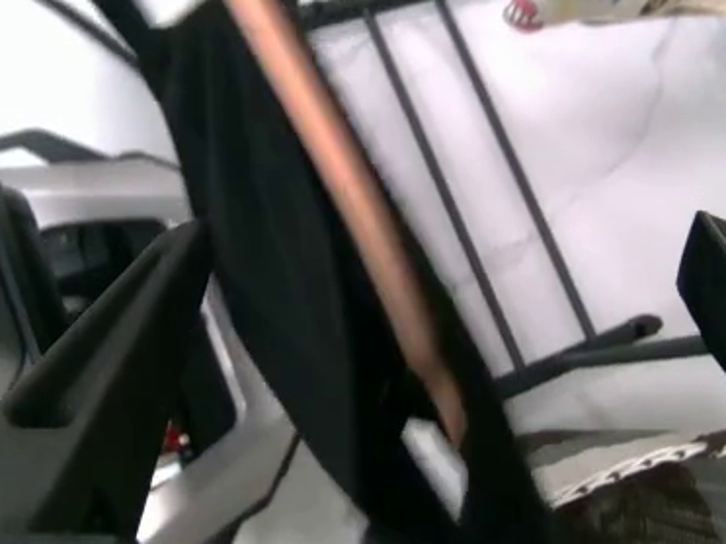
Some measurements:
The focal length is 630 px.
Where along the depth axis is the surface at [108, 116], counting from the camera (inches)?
40.4 inches
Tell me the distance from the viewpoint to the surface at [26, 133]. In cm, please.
96.0 centimetres
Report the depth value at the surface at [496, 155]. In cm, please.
111.5 centimetres
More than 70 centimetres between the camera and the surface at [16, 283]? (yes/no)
No
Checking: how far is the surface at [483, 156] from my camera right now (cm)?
111.1 centimetres
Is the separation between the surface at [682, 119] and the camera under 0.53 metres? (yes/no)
No
